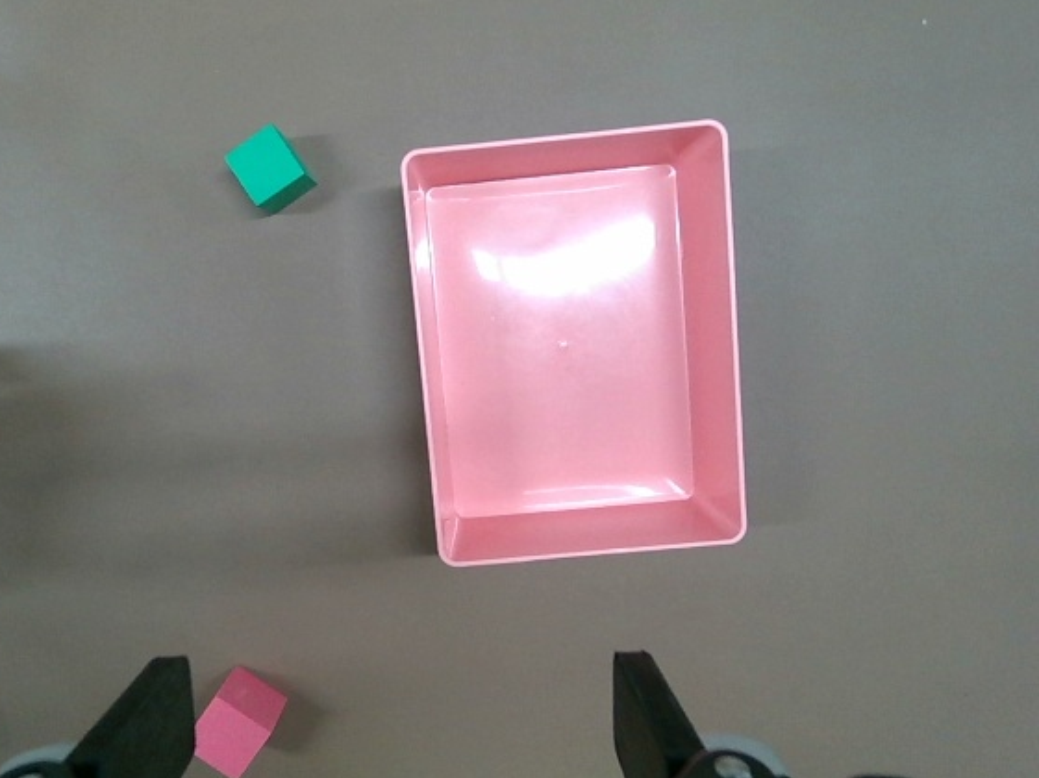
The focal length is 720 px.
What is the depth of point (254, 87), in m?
0.625
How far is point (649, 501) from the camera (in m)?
0.652
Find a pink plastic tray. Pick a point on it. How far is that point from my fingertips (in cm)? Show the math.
Where the fingertips would meet: pixel (403, 664), depth ≈ 16.4 cm
Pink plastic tray: pixel (710, 326), depth ≈ 58.1 cm
Ahead = object depth - fingertip depth = 58.1 - 16.4 = 41.7 cm
Right of the fingertips ≈ 22.1 cm
Down from the fingertips ≈ -12.2 cm
Total distance = sqrt(ahead^2 + right^2 + down^2) = sqrt(41.7^2 + 22.1^2 + (-12.2)^2) = 48.7 cm
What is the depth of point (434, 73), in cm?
61.8
